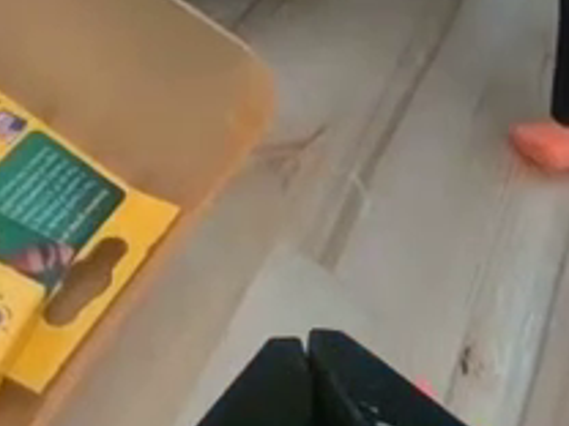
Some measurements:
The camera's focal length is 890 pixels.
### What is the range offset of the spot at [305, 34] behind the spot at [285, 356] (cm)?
24.3

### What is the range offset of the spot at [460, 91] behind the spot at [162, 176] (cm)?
10.2

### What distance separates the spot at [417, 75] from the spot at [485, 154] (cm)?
4.1

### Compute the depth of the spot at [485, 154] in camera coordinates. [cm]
34.7

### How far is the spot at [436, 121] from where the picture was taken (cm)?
34.5

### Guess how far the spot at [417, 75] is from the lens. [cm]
35.5

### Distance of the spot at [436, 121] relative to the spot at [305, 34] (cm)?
6.0

